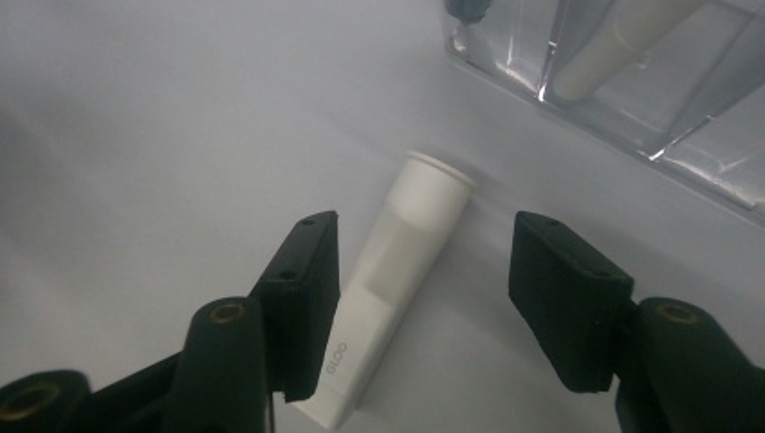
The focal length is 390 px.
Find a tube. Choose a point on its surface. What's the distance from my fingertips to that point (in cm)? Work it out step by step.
Where the fingertips would meet: at (413, 239), depth ≈ 11.2 cm
Tube: at (397, 262), depth ≈ 12.1 cm
Ahead = object depth - fingertip depth = 12.1 - 11.2 = 0.9 cm
Right of the fingertips ≈ -0.4 cm
Down from the fingertips ≈ 0.8 cm
Total distance = √(ahead² + right² + down²) = √(0.9² + (-0.4)² + 0.8²) = 1.3 cm
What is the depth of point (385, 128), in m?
0.154
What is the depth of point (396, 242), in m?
0.122
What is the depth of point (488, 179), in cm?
14.0
